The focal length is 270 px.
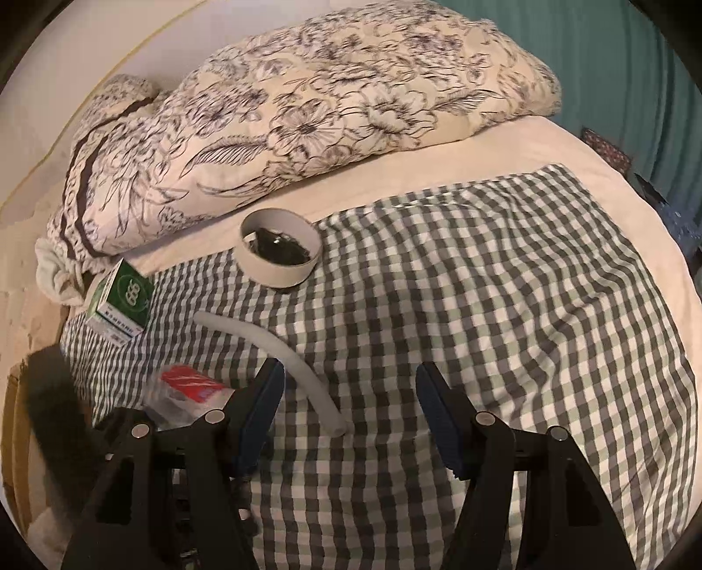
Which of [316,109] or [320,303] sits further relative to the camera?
[316,109]

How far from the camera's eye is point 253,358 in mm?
226

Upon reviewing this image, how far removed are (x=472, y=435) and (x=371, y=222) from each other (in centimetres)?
21.1

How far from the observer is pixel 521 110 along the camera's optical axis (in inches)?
12.27

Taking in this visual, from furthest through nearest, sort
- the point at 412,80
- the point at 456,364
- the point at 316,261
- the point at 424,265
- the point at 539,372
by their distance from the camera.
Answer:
the point at 412,80, the point at 316,261, the point at 424,265, the point at 456,364, the point at 539,372

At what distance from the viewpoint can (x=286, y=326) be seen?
235 mm

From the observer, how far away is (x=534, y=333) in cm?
16.3

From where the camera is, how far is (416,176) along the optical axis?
31.1 centimetres

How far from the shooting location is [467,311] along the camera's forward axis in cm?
19.2

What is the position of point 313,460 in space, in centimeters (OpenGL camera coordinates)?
(-2.6, -11.6, -16.4)

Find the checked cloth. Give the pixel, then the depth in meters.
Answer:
(483, 307), 0.188 meters

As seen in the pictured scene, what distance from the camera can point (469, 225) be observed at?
0.712 feet

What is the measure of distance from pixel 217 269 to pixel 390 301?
0.22 m

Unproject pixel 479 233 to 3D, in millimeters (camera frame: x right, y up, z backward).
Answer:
(111, 53, -212)

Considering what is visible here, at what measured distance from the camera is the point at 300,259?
24.6cm

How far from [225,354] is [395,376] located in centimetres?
16.0

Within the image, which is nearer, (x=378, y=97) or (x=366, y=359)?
(x=366, y=359)
